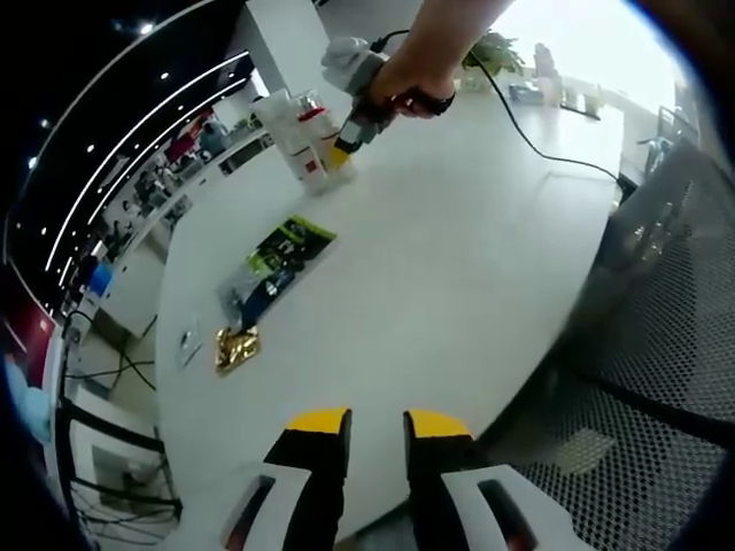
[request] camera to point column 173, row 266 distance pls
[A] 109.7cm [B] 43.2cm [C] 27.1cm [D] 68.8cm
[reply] [B]
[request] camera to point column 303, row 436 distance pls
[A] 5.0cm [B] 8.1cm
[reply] [B]
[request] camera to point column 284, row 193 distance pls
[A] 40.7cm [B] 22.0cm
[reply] [A]
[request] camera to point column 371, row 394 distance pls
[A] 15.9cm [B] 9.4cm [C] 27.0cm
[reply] [A]
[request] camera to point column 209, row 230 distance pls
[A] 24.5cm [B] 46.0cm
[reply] [B]
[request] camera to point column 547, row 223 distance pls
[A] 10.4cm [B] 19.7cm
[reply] [B]
